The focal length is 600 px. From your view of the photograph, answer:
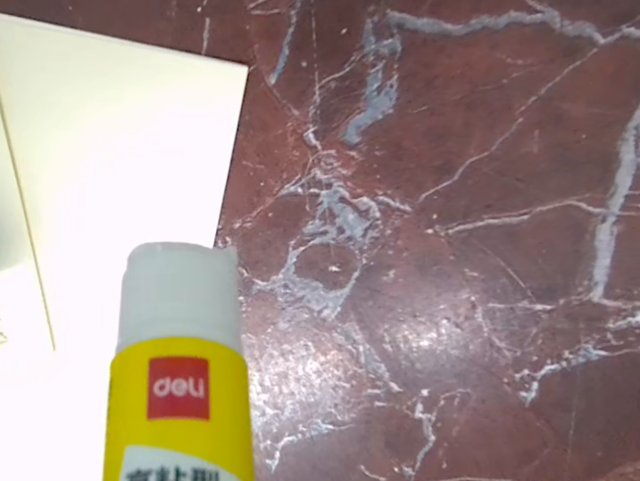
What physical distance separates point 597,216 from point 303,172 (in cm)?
9.4

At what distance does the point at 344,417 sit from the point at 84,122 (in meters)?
0.14

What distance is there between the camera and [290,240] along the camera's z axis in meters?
0.21

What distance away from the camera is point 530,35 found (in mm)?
205

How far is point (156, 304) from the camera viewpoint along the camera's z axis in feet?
0.33

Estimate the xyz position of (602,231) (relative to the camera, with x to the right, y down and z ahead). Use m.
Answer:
(0.086, -0.002, 0.222)

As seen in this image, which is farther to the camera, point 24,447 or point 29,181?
point 24,447

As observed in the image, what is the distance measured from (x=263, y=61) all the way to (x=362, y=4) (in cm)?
3.4

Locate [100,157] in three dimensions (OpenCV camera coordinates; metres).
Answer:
(-0.078, -0.027, 0.201)

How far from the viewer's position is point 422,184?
0.21 meters

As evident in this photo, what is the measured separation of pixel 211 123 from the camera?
0.664 ft

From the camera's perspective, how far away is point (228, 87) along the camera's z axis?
0.20 meters

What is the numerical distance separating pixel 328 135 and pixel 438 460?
12.0cm

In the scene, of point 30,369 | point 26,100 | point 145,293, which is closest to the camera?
point 145,293

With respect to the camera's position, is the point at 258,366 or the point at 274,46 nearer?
the point at 274,46

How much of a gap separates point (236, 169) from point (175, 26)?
1.91 inches

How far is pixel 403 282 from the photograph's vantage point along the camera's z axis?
0.726ft

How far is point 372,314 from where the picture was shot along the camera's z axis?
0.22m

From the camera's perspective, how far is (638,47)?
0.21 m

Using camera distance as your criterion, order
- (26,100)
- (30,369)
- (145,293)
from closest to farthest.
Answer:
(145,293) → (26,100) → (30,369)

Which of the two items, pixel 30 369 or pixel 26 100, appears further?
pixel 30 369

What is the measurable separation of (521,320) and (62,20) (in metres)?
0.18

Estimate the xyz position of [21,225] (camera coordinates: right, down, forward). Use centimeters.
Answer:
(-11.0, -0.5, 20.4)
